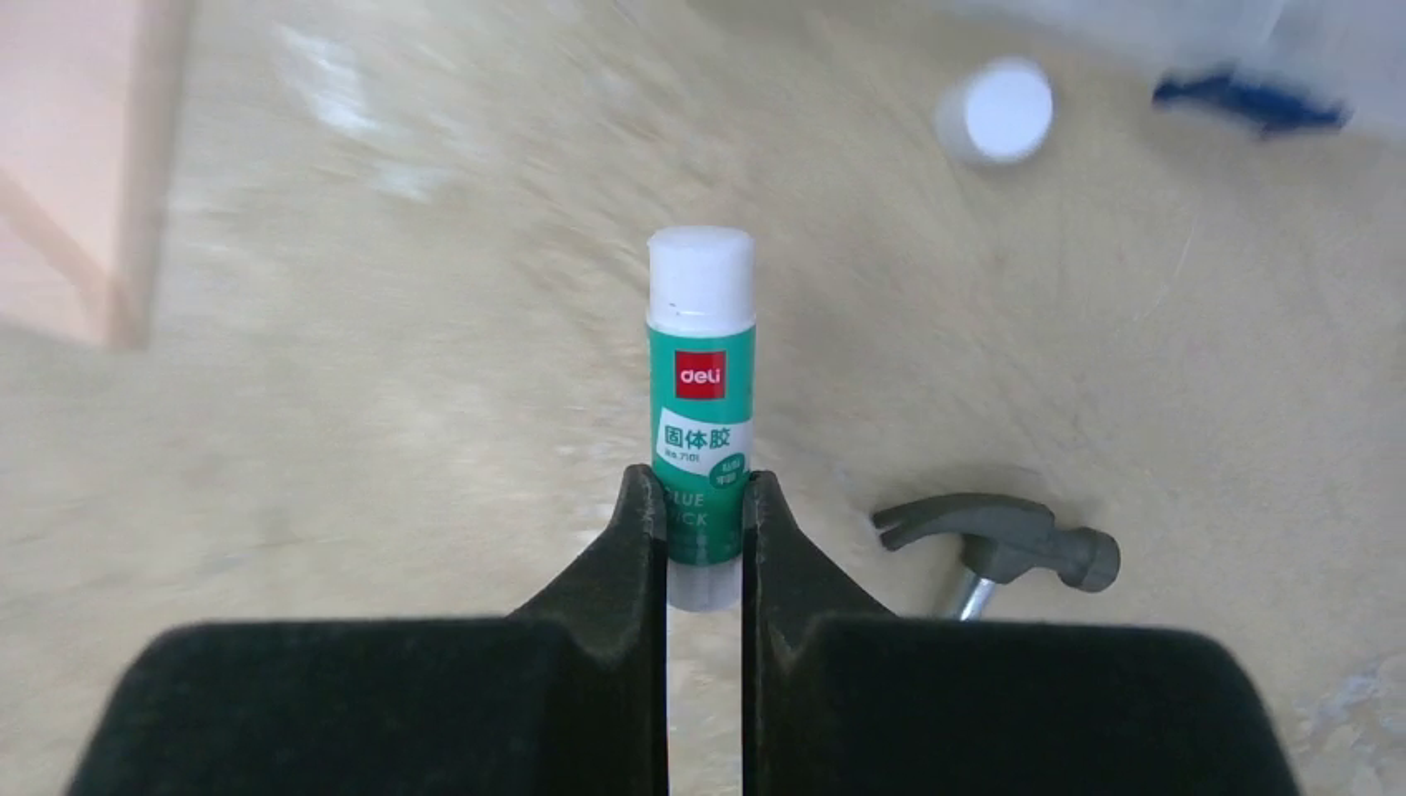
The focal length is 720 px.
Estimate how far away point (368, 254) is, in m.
0.178
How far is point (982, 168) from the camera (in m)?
0.179
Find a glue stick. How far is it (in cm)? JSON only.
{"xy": [700, 256], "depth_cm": 11.3}
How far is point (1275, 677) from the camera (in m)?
0.229
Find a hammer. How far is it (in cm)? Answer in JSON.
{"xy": [1012, 539], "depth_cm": 19.1}
